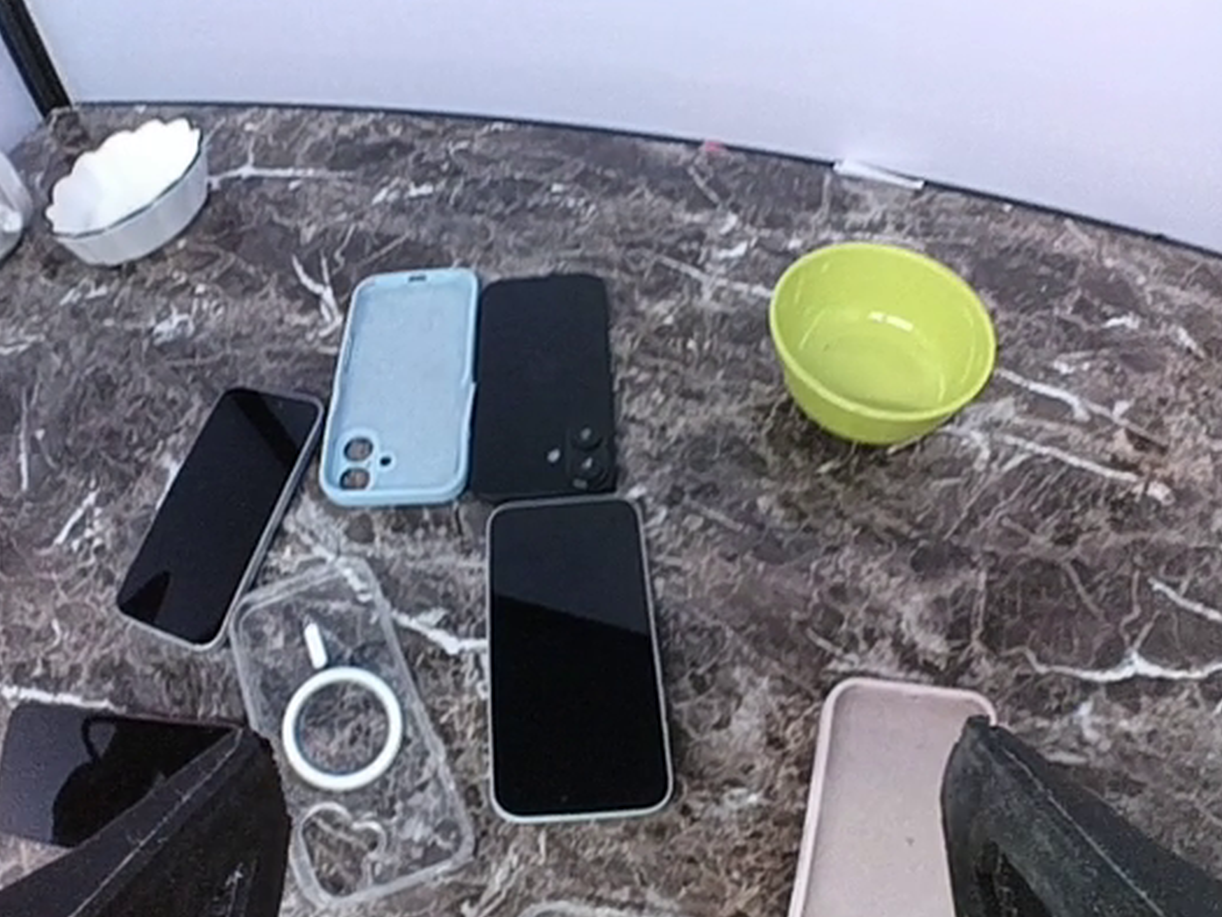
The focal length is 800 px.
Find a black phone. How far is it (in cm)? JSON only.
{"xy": [580, 745], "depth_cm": 29.5}
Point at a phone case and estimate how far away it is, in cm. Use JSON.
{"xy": [406, 368], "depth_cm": 42.4}
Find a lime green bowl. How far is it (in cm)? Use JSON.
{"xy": [885, 345], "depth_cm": 41.0}
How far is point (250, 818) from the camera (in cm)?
8.3
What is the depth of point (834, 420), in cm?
35.9
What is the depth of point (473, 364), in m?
0.424
